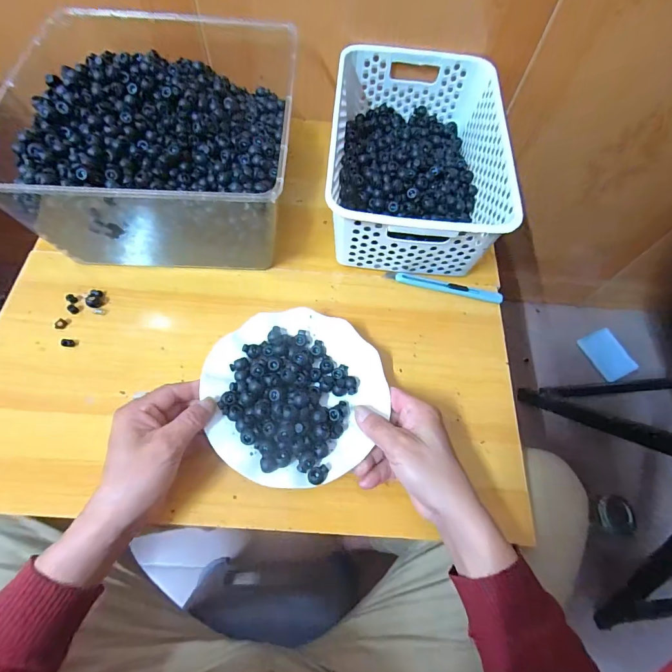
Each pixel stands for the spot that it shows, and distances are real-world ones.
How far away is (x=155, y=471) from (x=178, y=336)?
0.186 m

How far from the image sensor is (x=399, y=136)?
0.538 meters

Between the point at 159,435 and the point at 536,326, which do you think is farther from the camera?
the point at 536,326

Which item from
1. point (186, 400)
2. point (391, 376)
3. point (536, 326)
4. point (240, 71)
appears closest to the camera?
point (186, 400)

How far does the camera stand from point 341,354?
42.4 cm

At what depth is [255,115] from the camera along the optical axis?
505 millimetres

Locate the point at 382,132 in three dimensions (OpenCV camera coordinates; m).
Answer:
(0.066, -0.290, 0.545)

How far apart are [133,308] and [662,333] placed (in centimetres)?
122.9

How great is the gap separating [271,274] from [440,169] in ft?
0.849

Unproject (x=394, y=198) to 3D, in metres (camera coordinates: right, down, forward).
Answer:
(0.071, -0.168, 0.465)

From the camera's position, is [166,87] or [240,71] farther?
[240,71]

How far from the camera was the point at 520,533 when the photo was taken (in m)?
0.370

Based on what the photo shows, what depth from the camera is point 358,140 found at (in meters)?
0.531

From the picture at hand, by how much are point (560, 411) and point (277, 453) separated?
0.738 m

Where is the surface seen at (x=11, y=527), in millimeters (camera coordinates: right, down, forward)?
(-321, 190, 379)

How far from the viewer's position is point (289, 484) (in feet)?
1.123

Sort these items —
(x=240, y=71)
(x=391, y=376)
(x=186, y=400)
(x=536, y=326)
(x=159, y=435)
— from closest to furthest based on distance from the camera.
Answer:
(x=159, y=435), (x=186, y=400), (x=391, y=376), (x=240, y=71), (x=536, y=326)

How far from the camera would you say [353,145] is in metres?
0.525

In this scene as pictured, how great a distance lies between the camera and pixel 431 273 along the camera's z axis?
1.605 feet

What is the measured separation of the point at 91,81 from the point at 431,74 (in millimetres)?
437

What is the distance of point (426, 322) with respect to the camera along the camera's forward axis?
18.48 inches

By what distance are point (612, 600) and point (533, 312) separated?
0.672 metres
